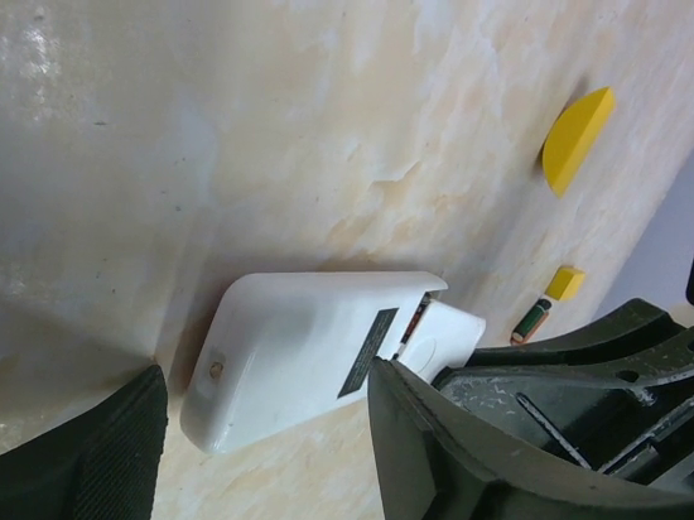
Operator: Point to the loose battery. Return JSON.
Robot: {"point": [529, 322]}
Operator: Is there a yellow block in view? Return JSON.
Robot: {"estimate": true}
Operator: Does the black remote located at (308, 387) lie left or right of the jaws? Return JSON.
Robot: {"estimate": null}
